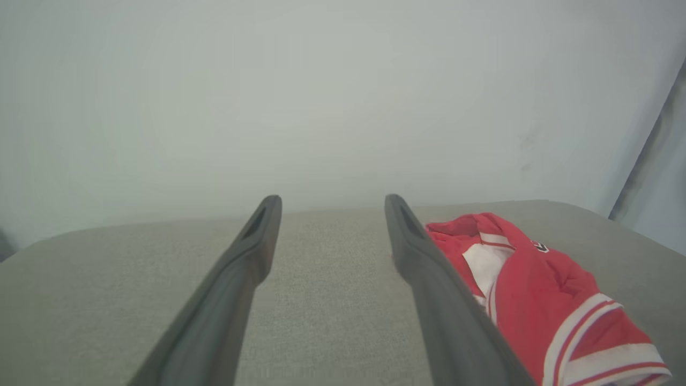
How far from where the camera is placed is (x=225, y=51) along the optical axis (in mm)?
510

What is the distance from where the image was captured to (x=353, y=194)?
69.0cm

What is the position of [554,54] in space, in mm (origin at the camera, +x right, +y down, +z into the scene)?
(562, -346, 670)

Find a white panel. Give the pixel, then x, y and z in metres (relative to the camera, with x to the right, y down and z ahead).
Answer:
(485, 265), at (0.152, 0.086, 0.277)

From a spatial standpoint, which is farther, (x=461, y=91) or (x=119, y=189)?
(x=461, y=91)

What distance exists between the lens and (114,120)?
0.51m

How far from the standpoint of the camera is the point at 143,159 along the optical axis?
55.1 cm

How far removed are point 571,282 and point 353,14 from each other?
0.57 m

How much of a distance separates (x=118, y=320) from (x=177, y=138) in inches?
15.85

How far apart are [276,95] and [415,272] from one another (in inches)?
21.85

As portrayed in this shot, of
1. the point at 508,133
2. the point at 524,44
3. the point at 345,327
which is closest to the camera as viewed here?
the point at 345,327

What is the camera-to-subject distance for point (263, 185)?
2.060 feet

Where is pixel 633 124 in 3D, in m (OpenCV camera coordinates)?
(0.980, -0.204, 0.827)

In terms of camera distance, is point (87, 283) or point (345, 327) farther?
point (87, 283)

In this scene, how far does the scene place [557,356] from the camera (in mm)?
207

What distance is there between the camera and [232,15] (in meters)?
0.49

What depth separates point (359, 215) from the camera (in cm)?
47.6

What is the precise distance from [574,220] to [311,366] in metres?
0.57
